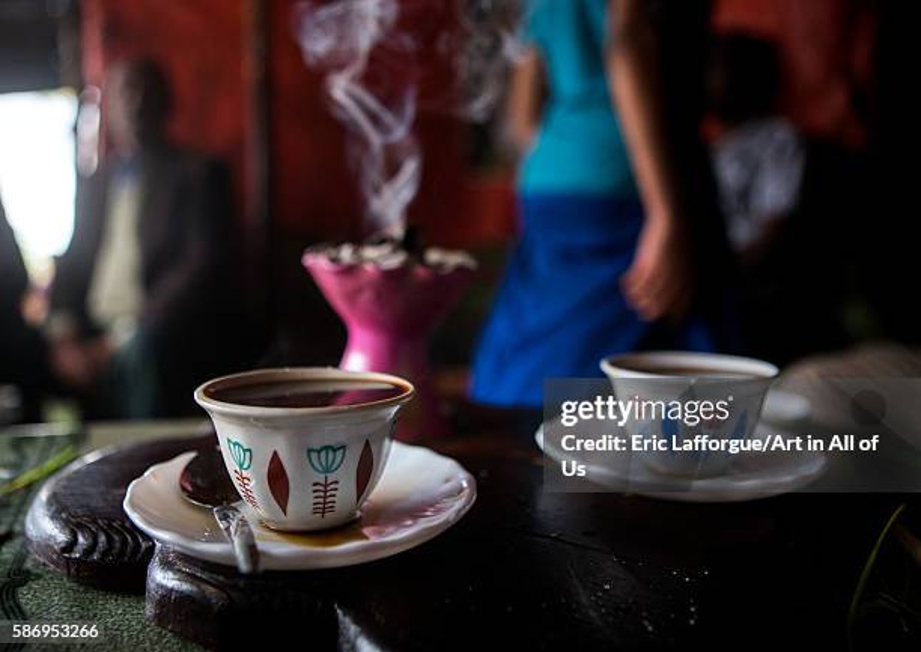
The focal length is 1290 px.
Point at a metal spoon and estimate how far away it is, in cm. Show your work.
Pixel: (221, 505)
Edge pixels: (194, 457), (258, 571)
Span in the image = √((258 − 194)² + (571 − 457)²) = 131 px
Real span ≈ 4.7 cm
Depth = focal length × real span / span in the image = 1290 × 4.7 / 131 = 46.3 cm
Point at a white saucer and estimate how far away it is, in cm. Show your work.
Pixel: (369, 538)
Edge pixels: (134, 523), (474, 499)
Span in the image = √((474 − 134)² + (523 − 499)²) = 341 px
Real span ≈ 11.8 cm
Depth = focal length × real span / span in the image = 1290 × 11.8 / 341 = 44.6 cm
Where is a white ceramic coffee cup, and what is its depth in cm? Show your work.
Pixel: (304, 447)
Edge pixels: (218, 443), (389, 450)
Span in the image = √((389 − 218)² + (450 − 443)²) = 171 px
Real span ≈ 5.7 cm
Depth = focal length × real span / span in the image = 1290 × 5.7 / 171 = 43.0 cm
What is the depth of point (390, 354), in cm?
61.7
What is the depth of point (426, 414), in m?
0.630
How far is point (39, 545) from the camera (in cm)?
47.6
